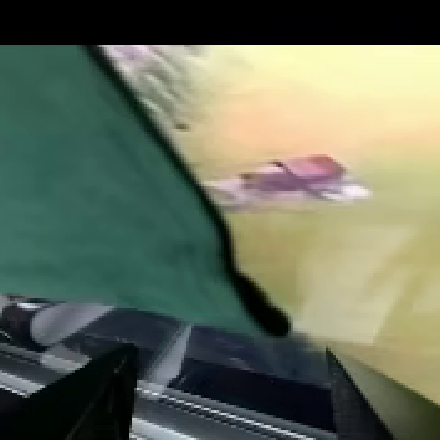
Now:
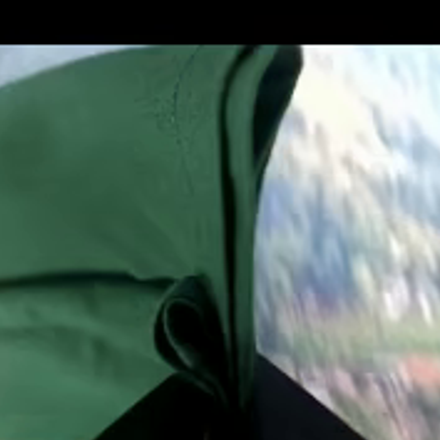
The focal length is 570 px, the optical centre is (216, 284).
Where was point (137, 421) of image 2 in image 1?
on the gripper
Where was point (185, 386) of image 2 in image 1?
on the gripper
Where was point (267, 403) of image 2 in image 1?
on the gripper
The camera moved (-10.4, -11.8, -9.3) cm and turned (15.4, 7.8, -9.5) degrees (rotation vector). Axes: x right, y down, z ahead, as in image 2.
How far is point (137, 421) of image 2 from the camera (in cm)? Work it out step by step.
Match in image 1: it moves with the camera, so can't triangulate
Estimated depth: about 11.4 cm
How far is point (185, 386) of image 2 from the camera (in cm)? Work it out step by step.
Match in image 1: it moves with the camera, so can't triangulate
Estimated depth: about 13.3 cm
